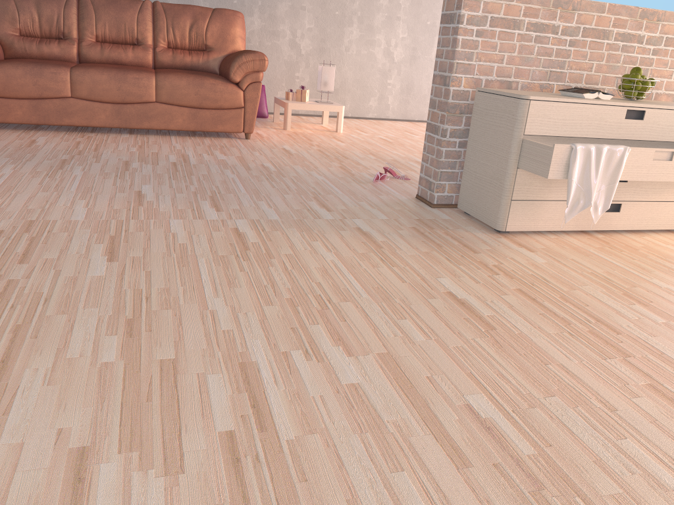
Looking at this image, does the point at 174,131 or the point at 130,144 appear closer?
the point at 130,144

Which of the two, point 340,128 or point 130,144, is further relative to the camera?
point 340,128

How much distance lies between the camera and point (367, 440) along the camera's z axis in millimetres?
1166

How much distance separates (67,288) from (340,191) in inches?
68.0

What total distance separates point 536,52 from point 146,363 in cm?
242

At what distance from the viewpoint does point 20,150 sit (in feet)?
11.3

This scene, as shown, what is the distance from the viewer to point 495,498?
104 centimetres

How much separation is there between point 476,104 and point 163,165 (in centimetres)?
179

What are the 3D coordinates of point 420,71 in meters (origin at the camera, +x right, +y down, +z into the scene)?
(0.93, -2.03, 6.55)

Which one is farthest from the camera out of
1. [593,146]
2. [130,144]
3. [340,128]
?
[340,128]

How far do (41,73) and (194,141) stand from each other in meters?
1.09

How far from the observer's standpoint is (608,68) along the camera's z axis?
3.02m

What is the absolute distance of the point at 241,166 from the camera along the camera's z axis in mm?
3554

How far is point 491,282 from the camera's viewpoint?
206 centimetres

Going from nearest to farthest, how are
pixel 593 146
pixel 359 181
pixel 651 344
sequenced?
1. pixel 651 344
2. pixel 593 146
3. pixel 359 181

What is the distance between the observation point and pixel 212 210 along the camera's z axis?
261 cm

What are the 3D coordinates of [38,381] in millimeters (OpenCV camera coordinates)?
(-645, 278, 1262)

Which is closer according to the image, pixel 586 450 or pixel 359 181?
pixel 586 450

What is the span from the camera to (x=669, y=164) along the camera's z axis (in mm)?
2503

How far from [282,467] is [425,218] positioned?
1.88m

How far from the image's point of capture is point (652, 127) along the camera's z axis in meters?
2.67

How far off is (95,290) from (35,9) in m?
3.70

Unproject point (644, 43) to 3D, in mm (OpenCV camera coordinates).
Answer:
(1595, -1089, 3031)
